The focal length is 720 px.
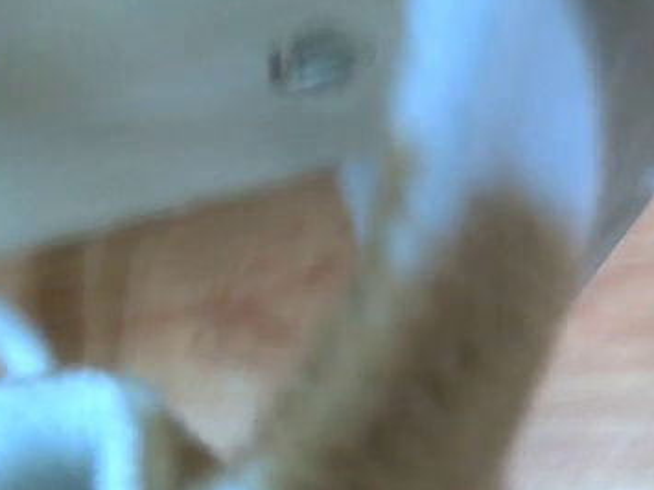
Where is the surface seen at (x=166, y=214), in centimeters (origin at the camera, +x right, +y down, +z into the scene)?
(-3.8, -0.7, 17.4)

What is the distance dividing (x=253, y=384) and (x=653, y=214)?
0.10 m

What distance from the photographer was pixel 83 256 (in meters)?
0.18

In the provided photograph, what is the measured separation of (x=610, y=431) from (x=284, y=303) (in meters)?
0.08

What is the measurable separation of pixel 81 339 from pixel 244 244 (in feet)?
0.14

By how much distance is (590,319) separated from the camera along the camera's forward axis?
0.484ft

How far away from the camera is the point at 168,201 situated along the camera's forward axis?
169 millimetres

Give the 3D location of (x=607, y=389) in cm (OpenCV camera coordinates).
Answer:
(5.8, 3.0, 14.3)

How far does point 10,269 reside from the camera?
179 millimetres

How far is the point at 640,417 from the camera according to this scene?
141 mm

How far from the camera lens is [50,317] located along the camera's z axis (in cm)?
17.4

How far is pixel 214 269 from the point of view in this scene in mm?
168

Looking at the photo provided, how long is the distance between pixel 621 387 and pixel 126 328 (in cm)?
11.1

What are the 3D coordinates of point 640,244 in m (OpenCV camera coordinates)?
(0.067, 0.000, 0.149)

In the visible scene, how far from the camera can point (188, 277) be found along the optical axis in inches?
6.66

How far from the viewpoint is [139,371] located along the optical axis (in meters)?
0.17
